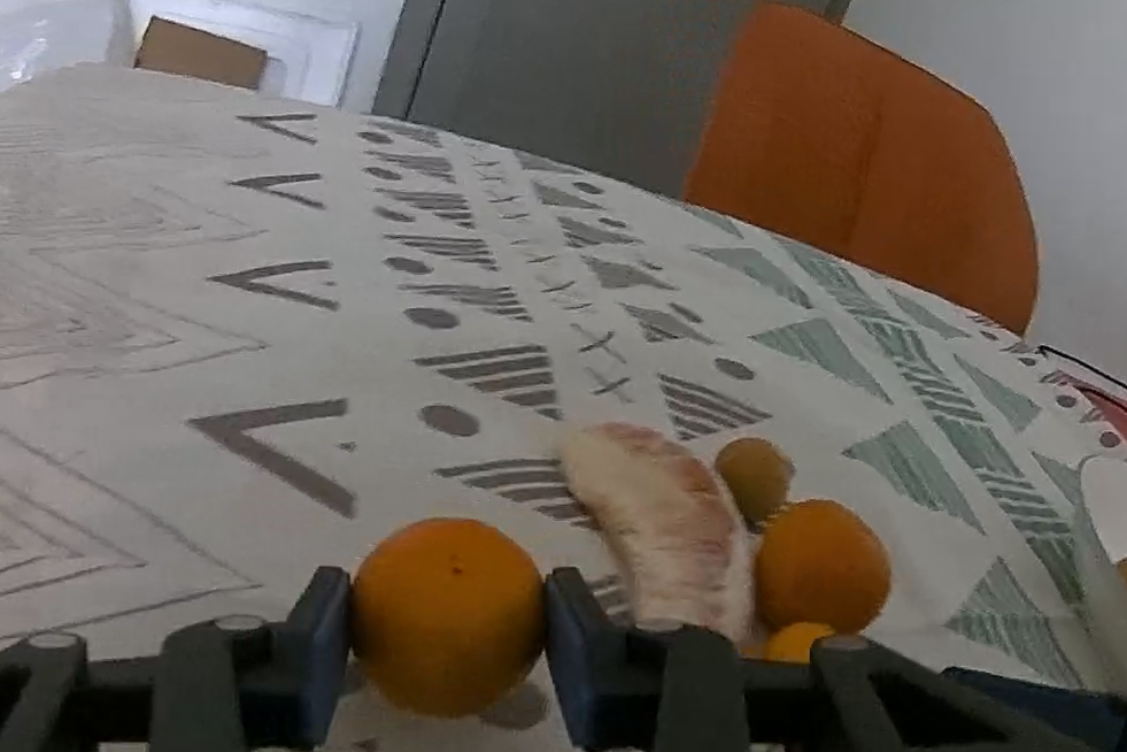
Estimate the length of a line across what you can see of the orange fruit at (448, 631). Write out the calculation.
Physical size ≈ 3.3 cm
Opposite edges: (448, 520), (448, 716)
Size in the image = 716 − 520 = 196 px
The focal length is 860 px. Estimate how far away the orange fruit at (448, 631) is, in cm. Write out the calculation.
Depth = focal length × physical size ÷ size in the image = 860 × 3.3 ÷ 196 = 14.5 cm
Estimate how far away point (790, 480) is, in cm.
26.2
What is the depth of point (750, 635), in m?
0.208
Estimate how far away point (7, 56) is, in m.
1.332
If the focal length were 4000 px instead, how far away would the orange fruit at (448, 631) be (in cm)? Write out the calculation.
Depth = focal length × physical size ÷ size in the image = 4000 × 3.3 ÷ 196 = 67.3 cm
